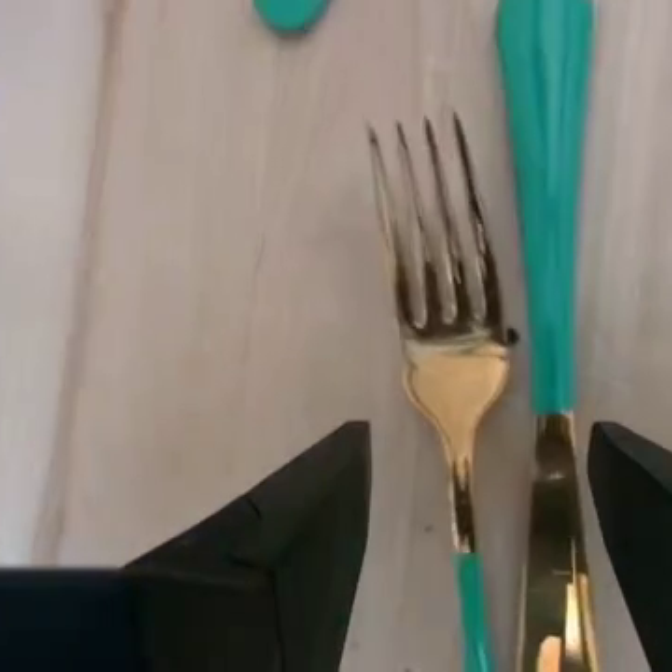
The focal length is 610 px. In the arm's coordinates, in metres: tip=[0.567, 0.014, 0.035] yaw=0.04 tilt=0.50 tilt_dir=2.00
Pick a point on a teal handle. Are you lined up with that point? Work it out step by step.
Teal handle: at (538, 109)
Where the gripper would land: (498, 434)
Error right in the picture ≈ 0.011 m
Error up in the picture ≈ 0.072 m
Picture right, in the arm's axes = (cos(yaw), sin(yaw)) = (cos(0.04), sin(0.04)) = (0.999, 0.040)
Picture up, in the arm's axes = (-sin(yaw), cos(yaw)) = (-0.040, 0.999)
Move = error right × picture right + error up × picture up = 0.011 × (0.999, 0.040) + 0.072 × (-0.040, 0.999) = (0.008, 0.072) m
Target = tip + move = (0.567, 0.014) + (0.008, 0.072) = (0.575, 0.086) m
Length of the move = √(0.008² + 0.072²) = 0.072 m
Lined up (within 0.02 m)? 0.072 ≥ 0.02, so no
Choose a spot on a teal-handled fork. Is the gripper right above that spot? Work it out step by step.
Teal-handled fork: at (454, 335)
Where the gripper would land: (498, 434)
Error right in the picture ≈ -0.009 m
Error up in the picture ≈ 0.022 m
Picture right, in the arm's axes = (cos(yaw), sin(yaw)) = (cos(0.04), sin(0.04)) = (0.999, 0.040)
Picture up, in the arm's axes = (-sin(yaw), cos(yaw)) = (-0.040, 0.999)
Move = error right × picture right + error up × picture up = -0.009 × (0.999, 0.040) + 0.022 × (-0.040, 0.999) = (-0.010, 0.022) m
Target = tip + move = (0.567, 0.014) + (-0.010, 0.022) = (0.557, 0.036) m
Length of the move = √((-0.010)² + 0.022²) = 0.024 m
Lined up (within 0.02 m)? 0.024 ≥ 0.02, so no
